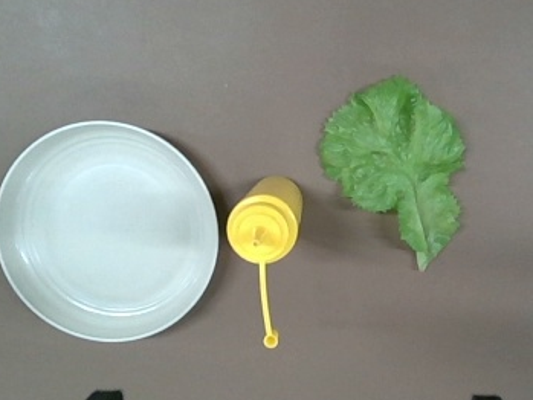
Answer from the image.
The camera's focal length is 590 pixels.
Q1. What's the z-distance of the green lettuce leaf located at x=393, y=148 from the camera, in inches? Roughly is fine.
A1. 20 in

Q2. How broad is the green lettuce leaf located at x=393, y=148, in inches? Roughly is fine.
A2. 6 in

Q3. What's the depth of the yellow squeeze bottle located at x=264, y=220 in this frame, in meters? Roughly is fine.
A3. 0.39 m

